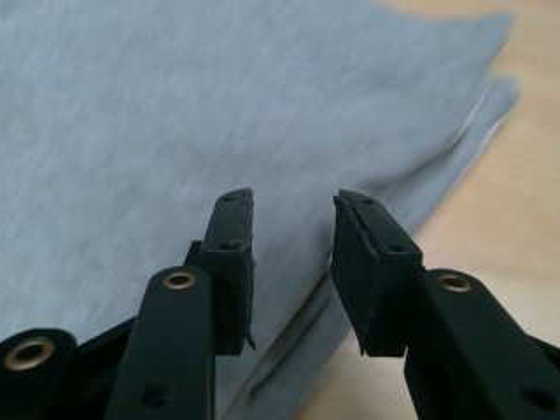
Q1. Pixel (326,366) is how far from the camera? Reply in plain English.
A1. The depth of pixel (326,366) is 102 mm.

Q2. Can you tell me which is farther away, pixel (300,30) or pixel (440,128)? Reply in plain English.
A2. As for pixel (300,30) and pixel (440,128), the farther away is pixel (300,30).

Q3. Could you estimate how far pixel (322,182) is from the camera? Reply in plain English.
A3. The range from the camera to pixel (322,182) is 128 mm.

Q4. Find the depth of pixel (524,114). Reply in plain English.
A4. Pixel (524,114) sits 165 mm from the camera.

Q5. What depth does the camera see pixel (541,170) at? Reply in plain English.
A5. The scene depth at pixel (541,170) is 151 mm.

